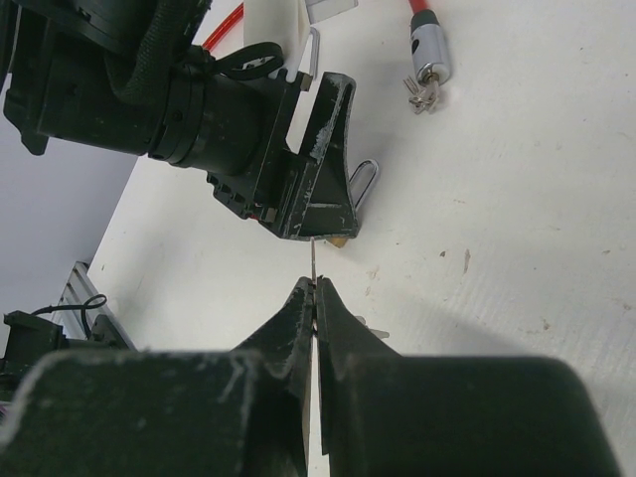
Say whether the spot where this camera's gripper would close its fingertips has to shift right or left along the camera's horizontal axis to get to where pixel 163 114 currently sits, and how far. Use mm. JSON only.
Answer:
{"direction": "left", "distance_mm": 75}

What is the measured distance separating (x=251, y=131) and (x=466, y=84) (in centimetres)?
16.2

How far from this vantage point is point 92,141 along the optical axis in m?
0.179

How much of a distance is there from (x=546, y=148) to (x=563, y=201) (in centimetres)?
3.6

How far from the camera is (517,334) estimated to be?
207 millimetres

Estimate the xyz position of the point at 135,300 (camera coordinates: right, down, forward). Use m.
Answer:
(-0.244, 0.079, 0.510)

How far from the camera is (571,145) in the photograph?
216 millimetres

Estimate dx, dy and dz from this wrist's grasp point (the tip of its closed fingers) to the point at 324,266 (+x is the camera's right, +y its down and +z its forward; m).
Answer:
(0.005, 0.003, 0.161)

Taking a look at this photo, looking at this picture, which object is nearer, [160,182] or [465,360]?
[465,360]

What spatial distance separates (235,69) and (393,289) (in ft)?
0.556

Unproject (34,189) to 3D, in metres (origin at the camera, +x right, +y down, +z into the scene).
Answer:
(-0.479, -0.087, 0.643)

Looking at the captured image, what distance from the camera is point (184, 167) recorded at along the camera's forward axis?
219 mm

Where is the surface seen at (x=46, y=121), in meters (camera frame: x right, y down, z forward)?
(-0.117, -0.051, 0.163)

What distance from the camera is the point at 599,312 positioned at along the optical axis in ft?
0.611

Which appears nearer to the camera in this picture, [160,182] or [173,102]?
[173,102]

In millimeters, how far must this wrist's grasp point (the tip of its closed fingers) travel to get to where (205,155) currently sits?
108

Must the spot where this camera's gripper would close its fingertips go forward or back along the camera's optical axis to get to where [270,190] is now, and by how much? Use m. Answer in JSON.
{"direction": "forward", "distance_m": 0.079}

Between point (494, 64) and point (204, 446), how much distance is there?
301 millimetres

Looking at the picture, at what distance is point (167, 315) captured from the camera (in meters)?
0.446

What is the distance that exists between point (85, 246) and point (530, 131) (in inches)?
29.66

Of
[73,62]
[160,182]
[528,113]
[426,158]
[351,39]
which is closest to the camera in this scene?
[73,62]

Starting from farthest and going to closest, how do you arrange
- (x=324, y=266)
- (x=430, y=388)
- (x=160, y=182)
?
(x=160, y=182)
(x=324, y=266)
(x=430, y=388)

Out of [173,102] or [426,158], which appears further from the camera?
[426,158]

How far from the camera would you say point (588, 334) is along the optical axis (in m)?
0.186

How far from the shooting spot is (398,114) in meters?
0.307

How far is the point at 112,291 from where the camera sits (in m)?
0.565

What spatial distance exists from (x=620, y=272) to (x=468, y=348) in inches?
3.30
